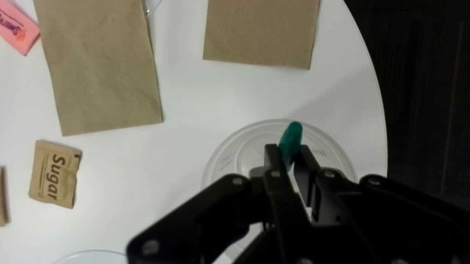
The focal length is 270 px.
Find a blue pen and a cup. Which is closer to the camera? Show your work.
Blue pen: at (291, 138), depth: about 16.4 cm
Cup: at (220, 161), depth: about 26.4 cm
Depths: 16.4 < 26.4
Closer to the camera: blue pen
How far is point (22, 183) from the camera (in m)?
0.281
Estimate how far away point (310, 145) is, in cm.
25.0
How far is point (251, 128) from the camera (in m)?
0.257
